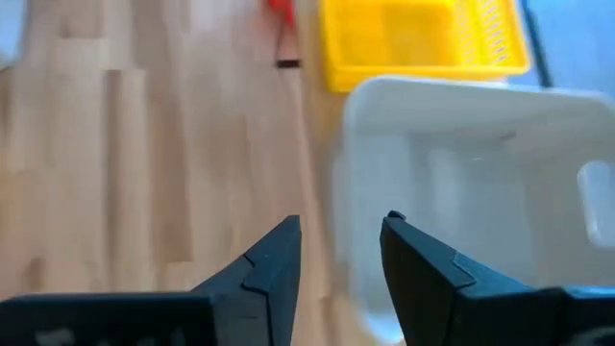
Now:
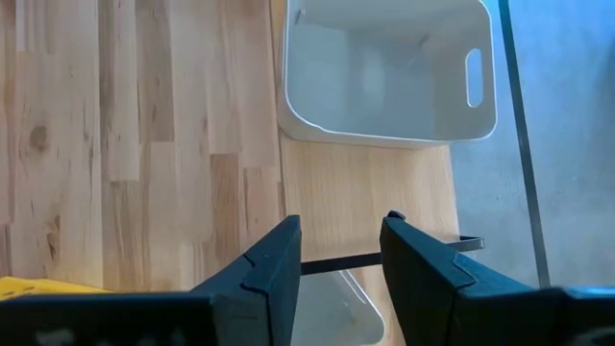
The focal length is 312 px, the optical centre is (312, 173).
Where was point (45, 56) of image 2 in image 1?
[43, 174]
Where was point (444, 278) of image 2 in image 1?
on the gripper
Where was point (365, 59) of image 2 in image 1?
[434, 169]
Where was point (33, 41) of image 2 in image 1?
[29, 158]
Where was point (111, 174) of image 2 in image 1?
hidden
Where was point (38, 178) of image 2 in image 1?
hidden
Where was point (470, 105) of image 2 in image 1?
[599, 239]
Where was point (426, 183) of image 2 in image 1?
hidden
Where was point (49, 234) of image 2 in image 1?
out of view
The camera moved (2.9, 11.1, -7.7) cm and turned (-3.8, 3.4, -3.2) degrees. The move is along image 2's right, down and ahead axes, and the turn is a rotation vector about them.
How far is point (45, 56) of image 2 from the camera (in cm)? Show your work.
Match in image 1: (43, 174)
Lens distortion: small
Corrected for the turn = (43, 174) rotated by (3.8, -3.4, 3.2) degrees = (9, 136)
Disparity in y = 136 − 56 = 80 px
Pixels from centre = 136 − 173 = -37 px
Depth = (focal length × move down − pixels from centre × move ahead) ÷ disparity = (312 × 11.1 − (-37) × (-7.7)) ÷ 80 = (3463.2 − 284.9) ÷ 80 = 3178.3 ÷ 80 = 39.7 cm
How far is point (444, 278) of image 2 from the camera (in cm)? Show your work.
Match in image 1: it moves with the camera, so can't triangulate
Depth by eye ≈ 6.4 cm
